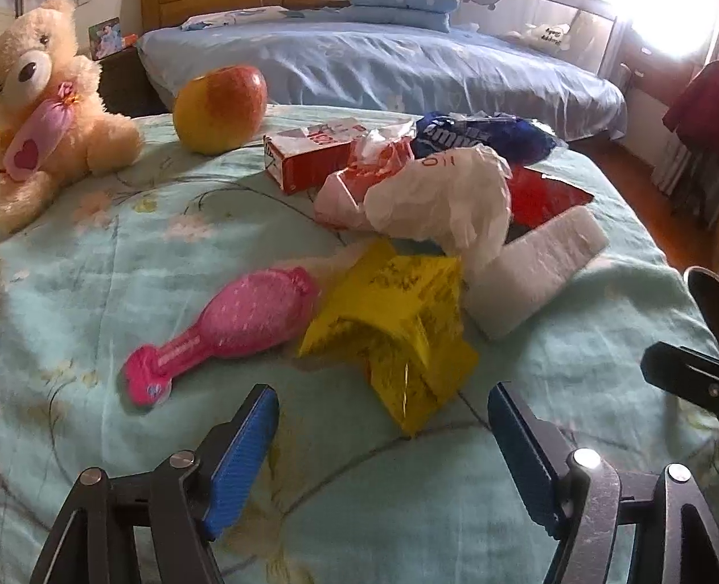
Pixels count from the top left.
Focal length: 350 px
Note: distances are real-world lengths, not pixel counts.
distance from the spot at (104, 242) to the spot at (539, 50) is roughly 82.0 in
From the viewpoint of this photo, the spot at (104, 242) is 8.0 in away.
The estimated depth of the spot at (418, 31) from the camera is 45.5 in.
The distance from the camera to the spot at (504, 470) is 4.9 in.
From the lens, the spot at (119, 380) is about 5.5 in away.
